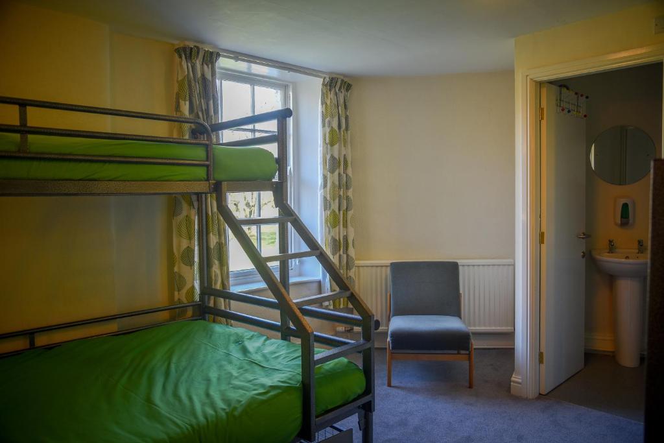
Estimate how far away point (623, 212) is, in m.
4.17
